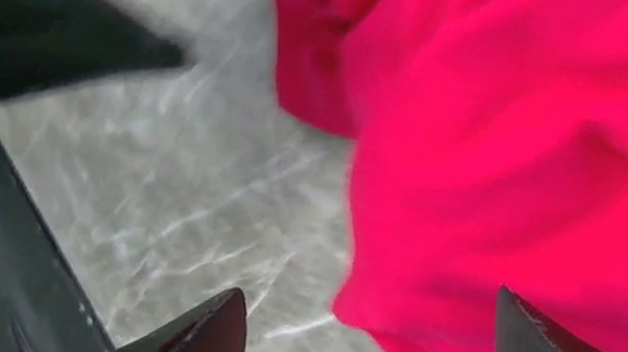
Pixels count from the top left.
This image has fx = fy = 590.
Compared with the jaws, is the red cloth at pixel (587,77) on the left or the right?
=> Should be right.
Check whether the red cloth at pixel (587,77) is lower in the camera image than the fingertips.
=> No.
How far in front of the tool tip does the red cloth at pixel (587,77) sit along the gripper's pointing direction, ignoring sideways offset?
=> It's 5.8 cm.
